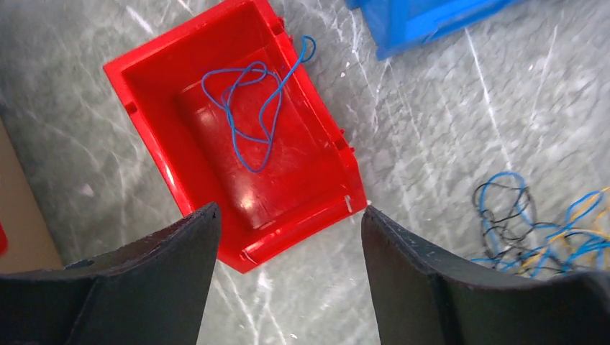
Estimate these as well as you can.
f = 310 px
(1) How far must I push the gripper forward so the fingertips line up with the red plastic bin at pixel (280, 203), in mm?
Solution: Roughly 80 mm ahead of the tips.
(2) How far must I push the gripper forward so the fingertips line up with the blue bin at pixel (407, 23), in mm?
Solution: Roughly 155 mm ahead of the tips.
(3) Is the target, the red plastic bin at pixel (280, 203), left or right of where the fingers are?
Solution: Left for the red plastic bin at pixel (280, 203).
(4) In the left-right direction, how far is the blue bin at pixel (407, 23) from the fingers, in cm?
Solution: Just about 8.2 cm to the right.
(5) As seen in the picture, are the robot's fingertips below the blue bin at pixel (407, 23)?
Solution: Yes.
